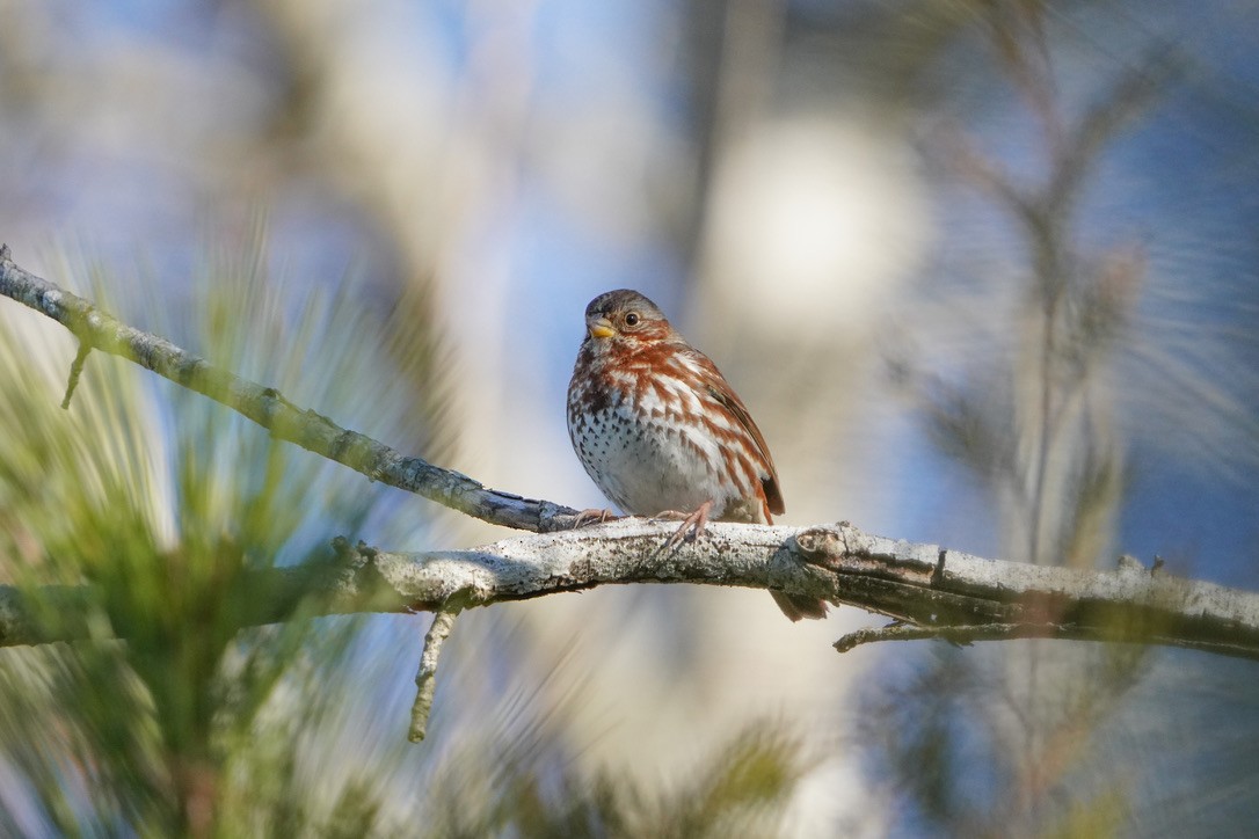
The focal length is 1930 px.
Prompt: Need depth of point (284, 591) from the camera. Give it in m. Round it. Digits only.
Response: 0.38

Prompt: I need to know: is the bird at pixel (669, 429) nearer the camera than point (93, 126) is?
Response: yes

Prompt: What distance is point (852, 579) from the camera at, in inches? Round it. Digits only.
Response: 21

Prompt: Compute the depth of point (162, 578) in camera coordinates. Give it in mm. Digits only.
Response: 374

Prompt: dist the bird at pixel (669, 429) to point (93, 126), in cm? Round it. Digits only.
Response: 47

